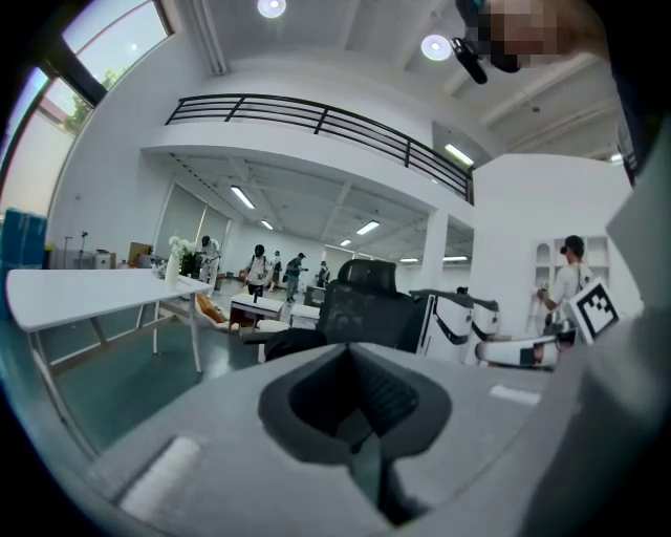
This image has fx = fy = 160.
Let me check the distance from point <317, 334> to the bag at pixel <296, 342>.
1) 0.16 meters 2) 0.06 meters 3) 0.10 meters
3
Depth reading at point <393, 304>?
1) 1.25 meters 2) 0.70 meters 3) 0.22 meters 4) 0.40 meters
2
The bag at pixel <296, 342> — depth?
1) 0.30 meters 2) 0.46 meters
2
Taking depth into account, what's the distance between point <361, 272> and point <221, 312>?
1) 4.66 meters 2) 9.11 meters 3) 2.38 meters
3
